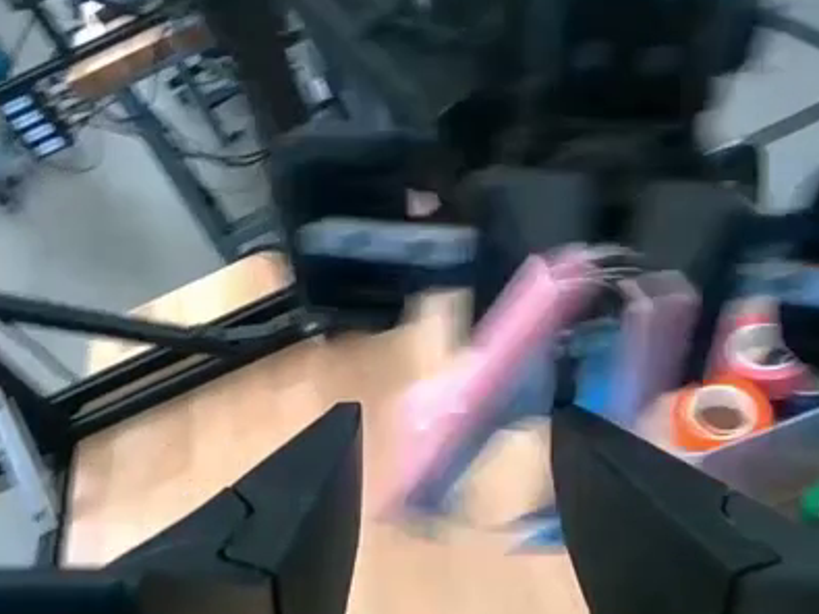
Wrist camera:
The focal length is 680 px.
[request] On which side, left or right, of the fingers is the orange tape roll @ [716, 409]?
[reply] Right.
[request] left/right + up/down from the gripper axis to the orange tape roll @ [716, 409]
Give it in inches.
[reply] Right 8.5 in; down 6.9 in.
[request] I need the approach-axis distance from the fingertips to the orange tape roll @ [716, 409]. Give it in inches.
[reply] 13.2 in.
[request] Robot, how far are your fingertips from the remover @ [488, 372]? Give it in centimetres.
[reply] 1.2 cm.
